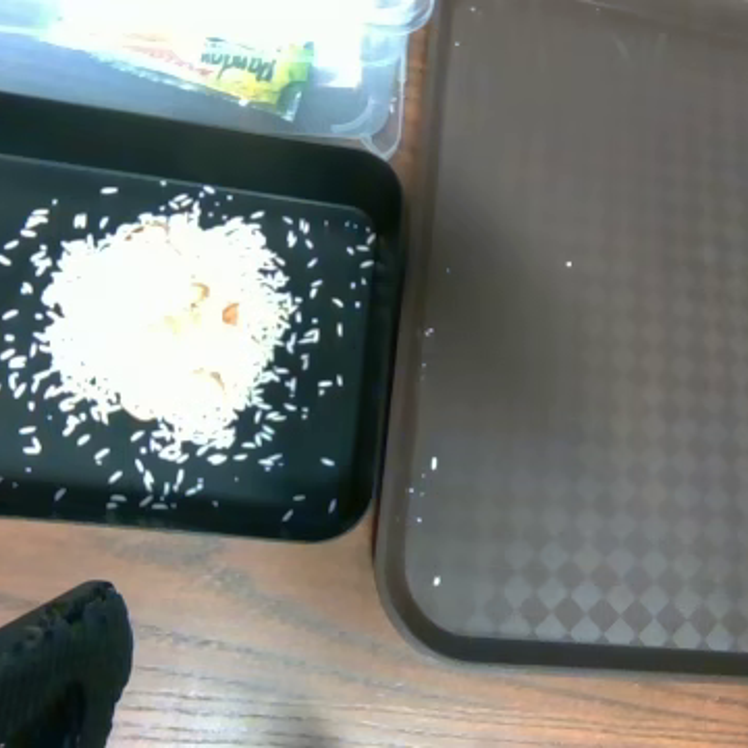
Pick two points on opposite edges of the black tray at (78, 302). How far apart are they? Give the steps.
True size ≈ 18.9 cm
Opposite edges: (61, 518), (94, 108)
Apparent size = √((94 − 61)² + (518 − 108)²) = 411 px
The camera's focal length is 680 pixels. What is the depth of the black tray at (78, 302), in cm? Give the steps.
Distance = focal length × true size / apparent size = 680 × 18.9 / 411 = 31.3 cm
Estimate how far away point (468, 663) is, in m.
0.304
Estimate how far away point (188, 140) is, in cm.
32.5
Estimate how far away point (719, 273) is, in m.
0.389
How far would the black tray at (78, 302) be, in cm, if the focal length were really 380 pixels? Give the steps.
Distance = focal length × true size / apparent size = 380 × 18.9 / 411 = 17.5 cm
